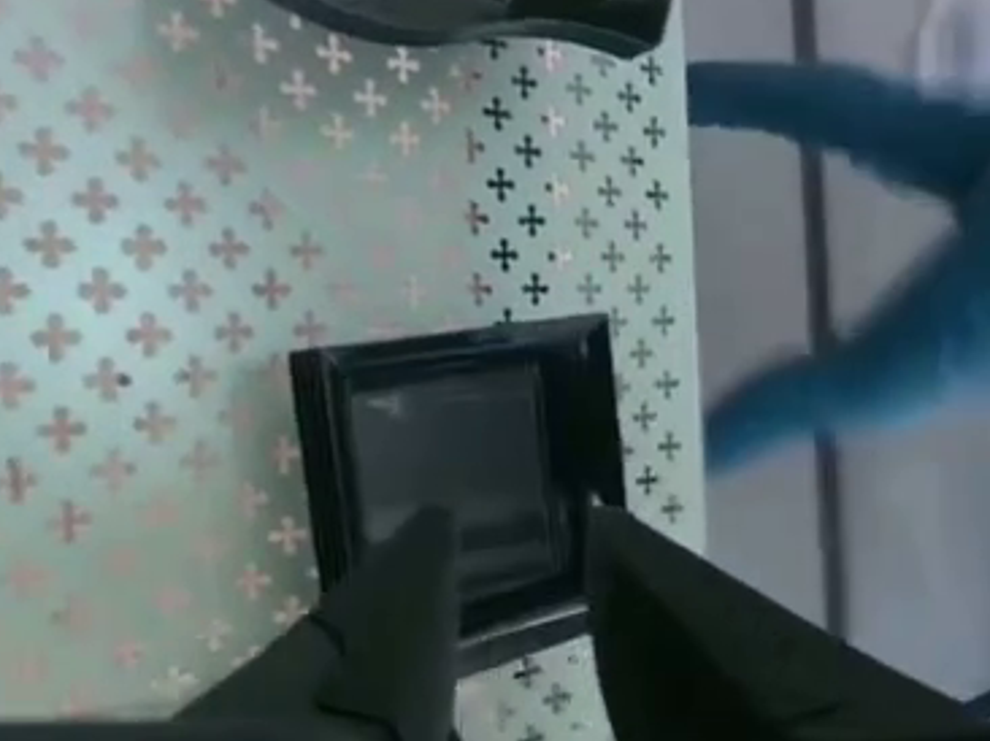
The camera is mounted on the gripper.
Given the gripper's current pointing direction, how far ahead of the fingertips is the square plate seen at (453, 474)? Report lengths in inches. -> 2.0
